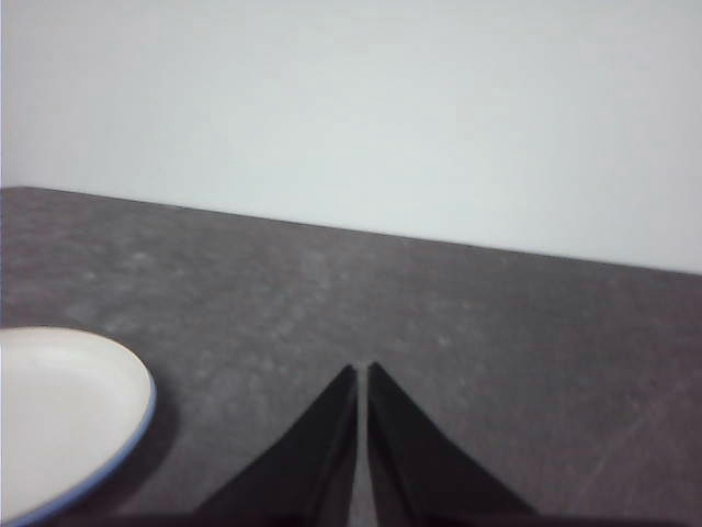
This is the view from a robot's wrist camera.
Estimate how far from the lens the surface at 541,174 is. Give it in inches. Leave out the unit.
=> 26.5
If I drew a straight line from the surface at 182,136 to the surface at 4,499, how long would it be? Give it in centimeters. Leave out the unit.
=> 59.6
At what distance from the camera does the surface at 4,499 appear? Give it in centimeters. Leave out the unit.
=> 29.4
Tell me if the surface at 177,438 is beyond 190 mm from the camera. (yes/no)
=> yes
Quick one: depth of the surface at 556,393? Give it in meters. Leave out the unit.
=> 0.427
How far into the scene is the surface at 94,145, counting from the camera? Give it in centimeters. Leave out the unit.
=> 82.6
